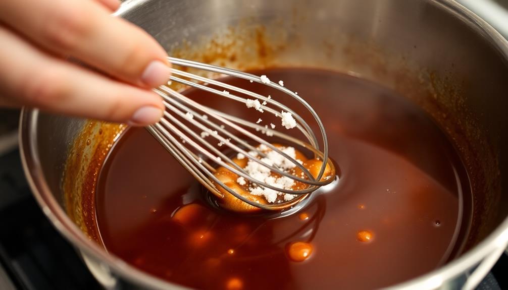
Determine whether the clump of white powder at pixel <267, 174> is narrower than 4 cm.
1: Yes
2: No
1
Guess how far the clump of white powder at pixel <267, 174> is from the lens.
1: 44.5 cm
2: 110.5 cm
3: 28.2 cm
4: 70.1 cm
3
